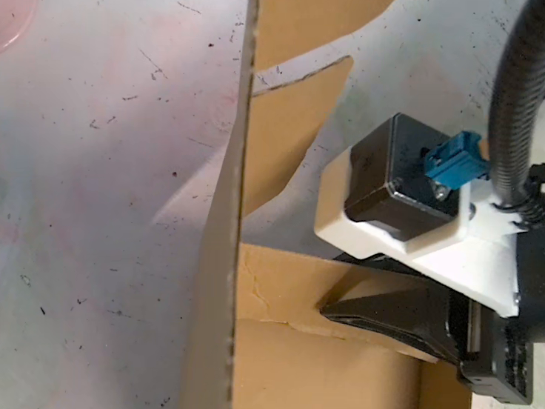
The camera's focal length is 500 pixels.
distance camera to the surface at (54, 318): 29.9 cm
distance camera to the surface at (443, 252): 20.3 cm
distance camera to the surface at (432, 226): 19.0 cm
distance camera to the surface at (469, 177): 17.9 cm
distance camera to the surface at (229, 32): 38.7 cm
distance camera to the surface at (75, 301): 30.5 cm
